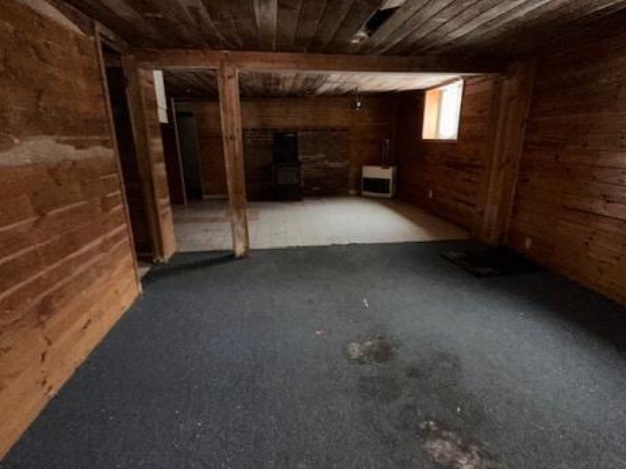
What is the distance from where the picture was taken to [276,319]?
247 cm

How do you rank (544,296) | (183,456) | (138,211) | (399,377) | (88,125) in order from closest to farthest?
(183,456), (399,377), (88,125), (544,296), (138,211)

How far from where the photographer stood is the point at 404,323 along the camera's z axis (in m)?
2.37

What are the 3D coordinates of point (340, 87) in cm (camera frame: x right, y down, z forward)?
(51, -263, 603)

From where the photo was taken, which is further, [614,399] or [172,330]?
[172,330]

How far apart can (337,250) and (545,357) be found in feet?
7.89

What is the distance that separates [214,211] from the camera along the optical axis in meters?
6.34

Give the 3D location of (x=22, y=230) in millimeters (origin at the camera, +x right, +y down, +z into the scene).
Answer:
(-1352, -12, 1597)

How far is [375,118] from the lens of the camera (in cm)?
756

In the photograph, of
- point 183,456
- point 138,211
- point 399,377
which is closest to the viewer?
point 183,456

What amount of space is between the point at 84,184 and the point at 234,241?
180cm

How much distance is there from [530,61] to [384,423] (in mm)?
3875

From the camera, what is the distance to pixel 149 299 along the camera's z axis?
2846mm

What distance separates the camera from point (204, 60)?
327cm

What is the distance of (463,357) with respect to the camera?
6.46ft

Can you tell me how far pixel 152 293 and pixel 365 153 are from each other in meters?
6.05

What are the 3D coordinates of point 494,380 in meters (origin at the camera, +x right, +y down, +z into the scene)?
(1.02, 0.82, 1.77)

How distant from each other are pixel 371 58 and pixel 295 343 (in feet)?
9.76

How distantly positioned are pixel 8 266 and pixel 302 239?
3.22m

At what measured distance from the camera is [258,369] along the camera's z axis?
1921 millimetres

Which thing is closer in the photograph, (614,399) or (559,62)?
(614,399)

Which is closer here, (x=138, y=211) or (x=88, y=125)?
(x=88, y=125)

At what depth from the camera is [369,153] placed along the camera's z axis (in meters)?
7.80
